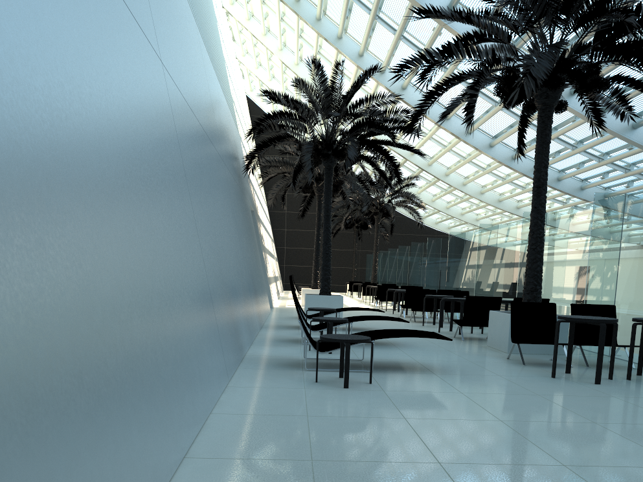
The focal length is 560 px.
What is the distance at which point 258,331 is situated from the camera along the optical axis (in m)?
11.0

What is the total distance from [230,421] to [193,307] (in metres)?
1.06

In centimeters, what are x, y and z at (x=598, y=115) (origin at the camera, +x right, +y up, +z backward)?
(533, 236, -1152)

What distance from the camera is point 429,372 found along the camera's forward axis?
6.92 metres

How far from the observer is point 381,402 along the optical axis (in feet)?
16.8

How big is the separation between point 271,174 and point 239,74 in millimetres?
13840

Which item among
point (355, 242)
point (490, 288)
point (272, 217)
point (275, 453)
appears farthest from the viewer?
point (272, 217)

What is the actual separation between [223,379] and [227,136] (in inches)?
349

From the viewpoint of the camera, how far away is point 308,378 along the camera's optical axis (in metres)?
6.22

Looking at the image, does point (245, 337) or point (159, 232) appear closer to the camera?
point (159, 232)

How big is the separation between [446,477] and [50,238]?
2469 millimetres

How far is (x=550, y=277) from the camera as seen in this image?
1170 centimetres

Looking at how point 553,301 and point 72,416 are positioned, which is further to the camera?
point 553,301

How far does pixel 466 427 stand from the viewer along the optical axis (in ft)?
14.2

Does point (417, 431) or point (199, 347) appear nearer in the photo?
point (417, 431)

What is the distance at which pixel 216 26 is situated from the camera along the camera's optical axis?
1863 cm

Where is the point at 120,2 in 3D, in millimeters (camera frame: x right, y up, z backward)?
(-1499, 1744, -4606)

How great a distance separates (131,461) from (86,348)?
597 mm

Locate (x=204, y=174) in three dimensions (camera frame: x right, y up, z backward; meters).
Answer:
(-1.51, 0.84, -7.55)

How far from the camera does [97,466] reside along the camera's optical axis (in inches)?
81.2

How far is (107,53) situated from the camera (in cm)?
381

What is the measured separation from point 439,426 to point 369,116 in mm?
11573

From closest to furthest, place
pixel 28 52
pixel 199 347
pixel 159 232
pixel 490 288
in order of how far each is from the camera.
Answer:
pixel 28 52, pixel 159 232, pixel 199 347, pixel 490 288
